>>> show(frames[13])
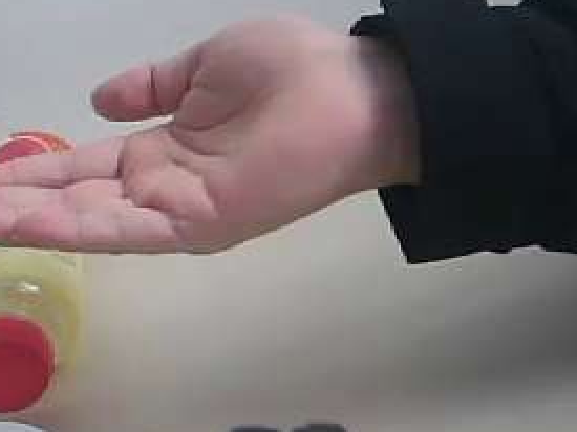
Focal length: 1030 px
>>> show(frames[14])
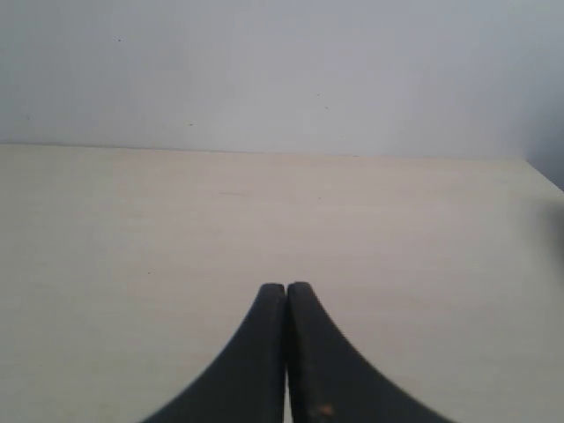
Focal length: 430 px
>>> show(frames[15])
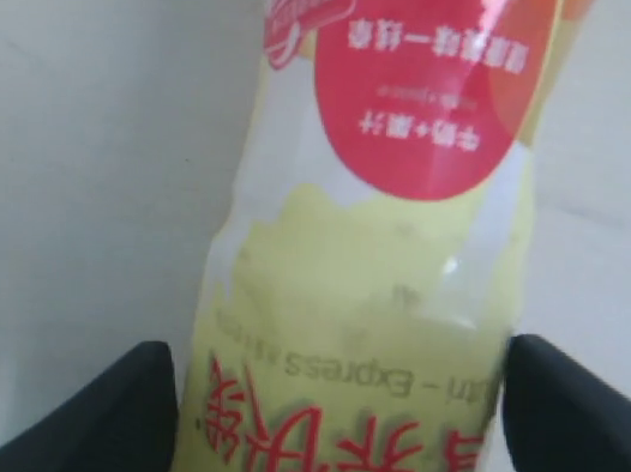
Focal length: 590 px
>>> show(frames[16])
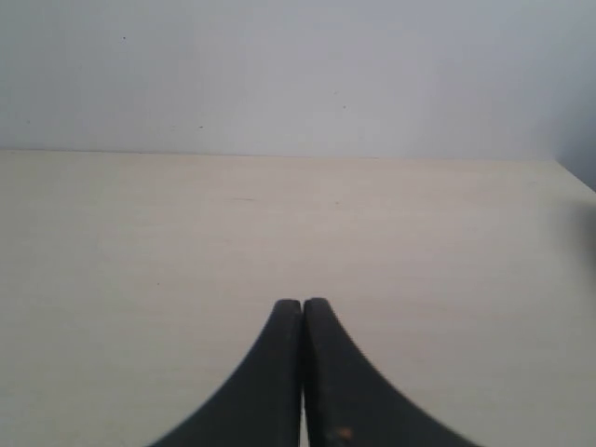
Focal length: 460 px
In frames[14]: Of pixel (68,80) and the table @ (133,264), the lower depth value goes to the table @ (133,264).
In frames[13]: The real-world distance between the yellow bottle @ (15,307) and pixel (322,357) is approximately 5.5 inches.
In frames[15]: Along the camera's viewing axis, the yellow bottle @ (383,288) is 3.4 inches out.
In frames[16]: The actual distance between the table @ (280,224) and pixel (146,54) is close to 12.1 inches.
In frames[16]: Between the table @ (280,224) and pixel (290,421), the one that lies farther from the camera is the table @ (280,224).
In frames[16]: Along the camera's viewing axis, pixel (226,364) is 13.9 inches out.
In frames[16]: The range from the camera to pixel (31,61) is 24.8 inches.
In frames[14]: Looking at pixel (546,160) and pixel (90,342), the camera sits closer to pixel (90,342).
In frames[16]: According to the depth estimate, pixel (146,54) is 24.6 inches from the camera.
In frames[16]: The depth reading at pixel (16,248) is 18.8 inches.
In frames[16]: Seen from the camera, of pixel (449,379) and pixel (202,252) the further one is pixel (202,252).
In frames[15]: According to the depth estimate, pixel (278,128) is 3.7 inches from the camera.
